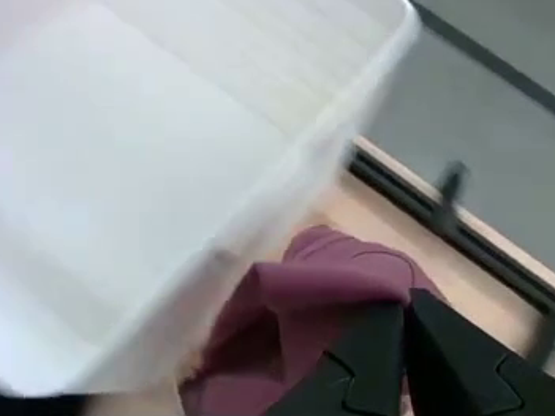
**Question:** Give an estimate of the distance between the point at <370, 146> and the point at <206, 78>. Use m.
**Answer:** 0.180 m

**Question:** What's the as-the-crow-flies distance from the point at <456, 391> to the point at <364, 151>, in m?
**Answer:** 0.465 m

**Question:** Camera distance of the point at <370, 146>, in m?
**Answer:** 0.523 m

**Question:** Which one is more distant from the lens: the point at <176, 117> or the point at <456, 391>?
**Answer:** the point at <176, 117>

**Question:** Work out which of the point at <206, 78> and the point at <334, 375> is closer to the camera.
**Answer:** the point at <334, 375>

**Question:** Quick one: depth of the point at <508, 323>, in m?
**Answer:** 0.451 m

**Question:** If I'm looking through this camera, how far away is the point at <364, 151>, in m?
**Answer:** 0.518 m

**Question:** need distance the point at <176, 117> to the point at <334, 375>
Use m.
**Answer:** 0.483 m

